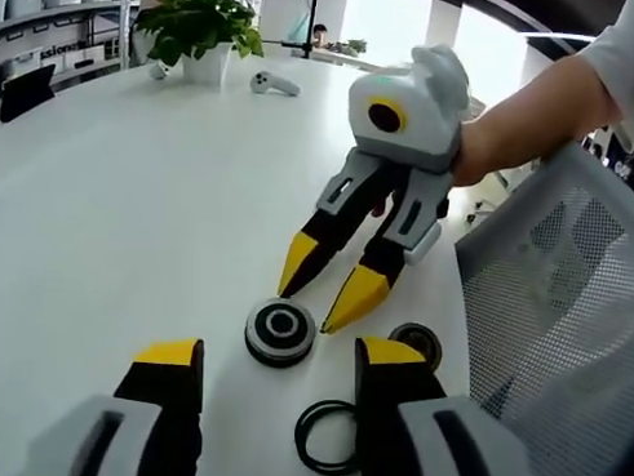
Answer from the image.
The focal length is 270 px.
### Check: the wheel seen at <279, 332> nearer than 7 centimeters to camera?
no

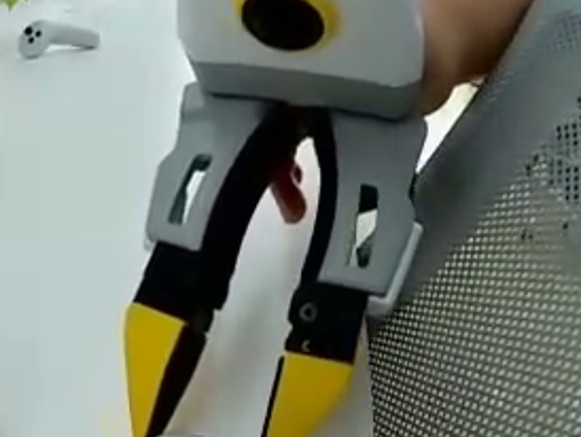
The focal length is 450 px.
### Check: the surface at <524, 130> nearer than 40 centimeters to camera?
yes

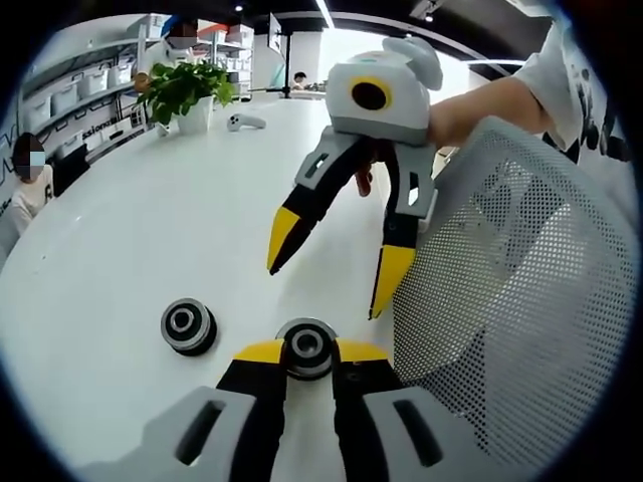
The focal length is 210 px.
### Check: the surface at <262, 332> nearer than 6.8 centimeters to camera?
no

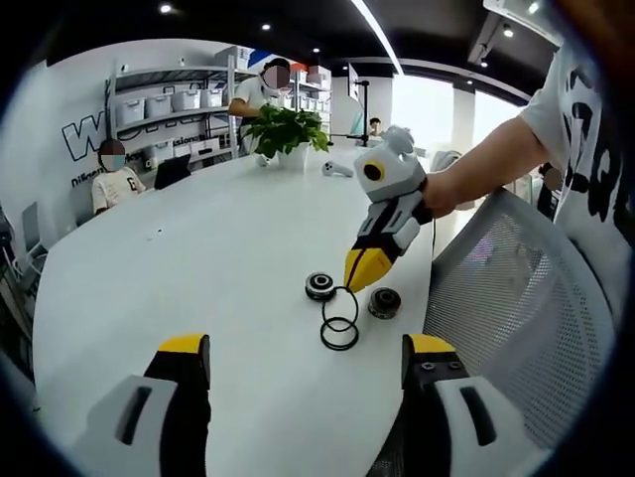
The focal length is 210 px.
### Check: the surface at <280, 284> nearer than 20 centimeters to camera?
no

